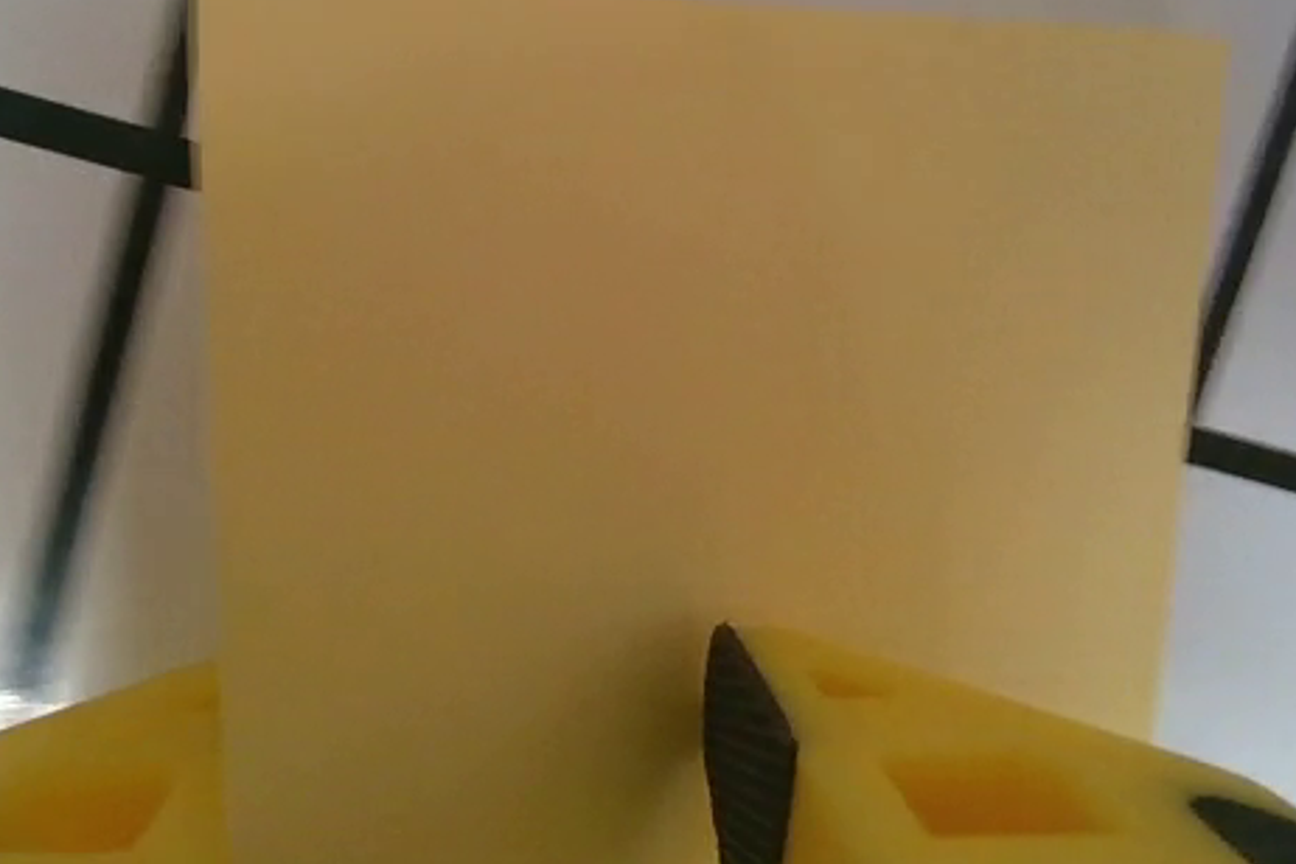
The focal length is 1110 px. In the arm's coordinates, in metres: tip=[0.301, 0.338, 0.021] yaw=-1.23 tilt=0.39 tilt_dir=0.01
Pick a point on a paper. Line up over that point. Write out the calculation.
Paper: pixel (643, 324)
Going straight down, the gripper lands at: (525, 690)
Error right in the image ≈ 0.010 m
Error up in the image ≈ 0.031 m
Image right, in the arm's axes = (cos(yaw), sin(yaw)) = (cos(-1.23), sin(-1.23)) = (0.334, -0.942)
Image up, in the arm's axes = (-sin(yaw), cos(yaw)) = (0.942, 0.334)
Move = error right * image right + error up * image up = 0.010 * (0.334, -0.942) + 0.031 * (0.942, 0.334) = (0.033, 0.001) m
Target = tip + move = (0.301, 0.338) + (0.033, 0.001) = (0.334, 0.339) m
Distance to move = sqrt(0.033^2 + 0.001^2) = 0.033 m
Already lined up (within 0.02 m)? 0.033 >= 0.02, so no
